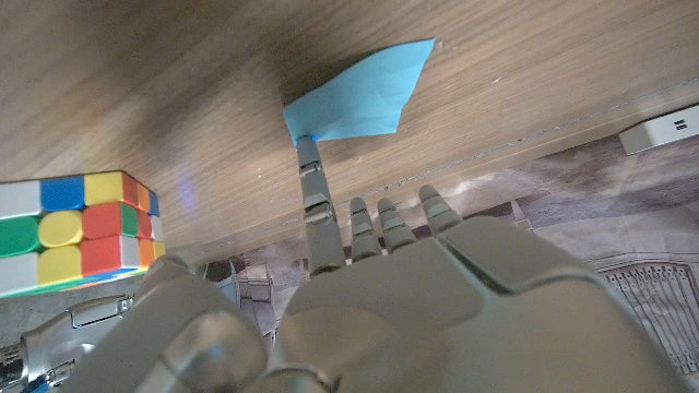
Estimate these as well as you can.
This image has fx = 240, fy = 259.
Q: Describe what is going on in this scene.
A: A gray robotic hand reaches over a wood-grain surface, with its index finger extended to a piece of light blue paper. A colorful puzzle cube is on the left. Beyond the edge of the surface, the floor and some chairs are visible.
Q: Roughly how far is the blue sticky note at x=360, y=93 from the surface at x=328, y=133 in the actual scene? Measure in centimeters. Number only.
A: 4.0
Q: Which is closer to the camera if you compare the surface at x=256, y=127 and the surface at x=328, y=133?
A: surface at x=256, y=127
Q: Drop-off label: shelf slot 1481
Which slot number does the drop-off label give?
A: 1481
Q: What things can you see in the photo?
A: Robotic hand, blue paper, puzzle cube, wooden surface, chairs
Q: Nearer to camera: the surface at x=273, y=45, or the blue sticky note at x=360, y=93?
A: surface at x=273, y=45
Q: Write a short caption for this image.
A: Robot finger touching a blue sticky note
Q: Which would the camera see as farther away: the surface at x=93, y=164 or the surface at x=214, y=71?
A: surface at x=93, y=164
